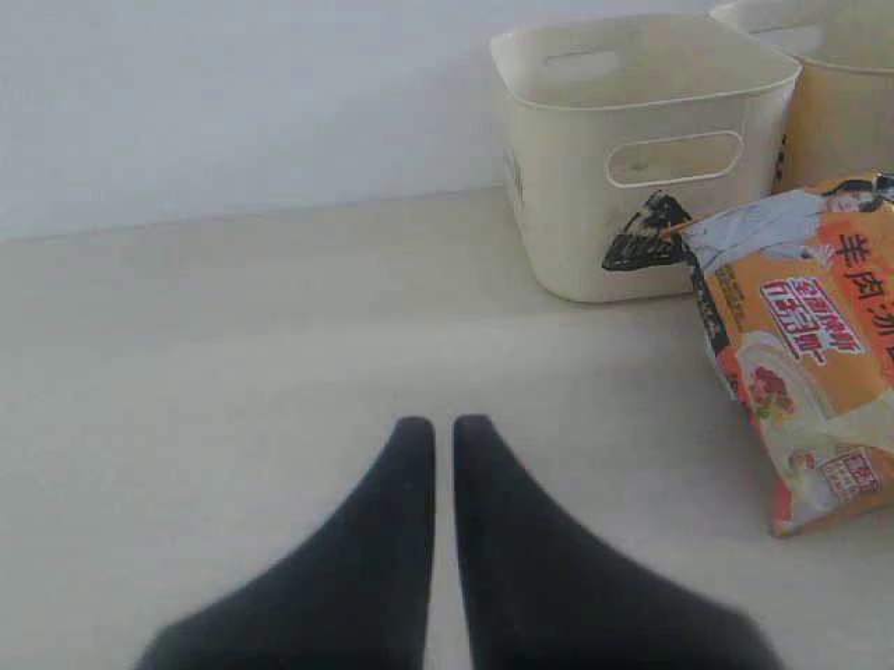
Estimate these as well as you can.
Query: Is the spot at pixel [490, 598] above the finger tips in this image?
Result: No
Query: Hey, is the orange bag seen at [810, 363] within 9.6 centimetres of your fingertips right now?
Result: No
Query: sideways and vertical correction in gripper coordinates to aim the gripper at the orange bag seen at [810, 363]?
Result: 14.9 centimetres to the right; 5.2 centimetres down
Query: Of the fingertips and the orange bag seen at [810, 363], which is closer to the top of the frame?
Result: The orange bag seen at [810, 363]
